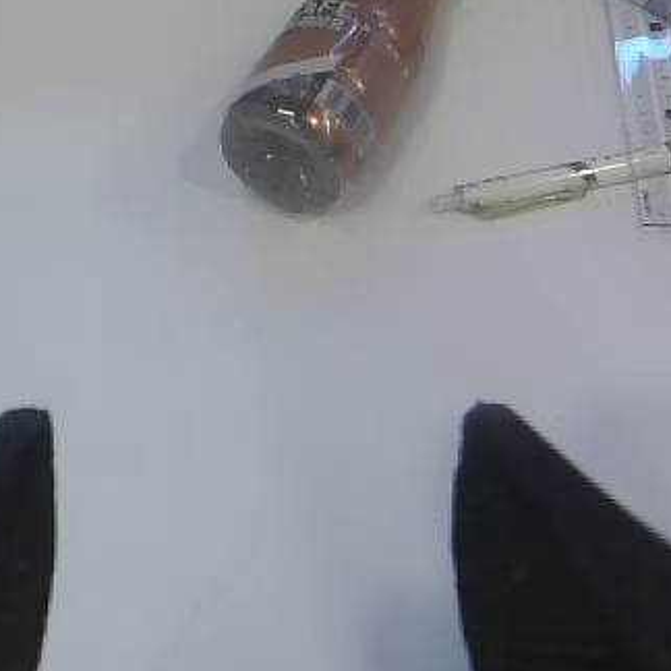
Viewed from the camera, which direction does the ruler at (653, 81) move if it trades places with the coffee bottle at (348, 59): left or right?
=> left
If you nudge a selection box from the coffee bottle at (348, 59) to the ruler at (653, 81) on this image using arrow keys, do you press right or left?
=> right
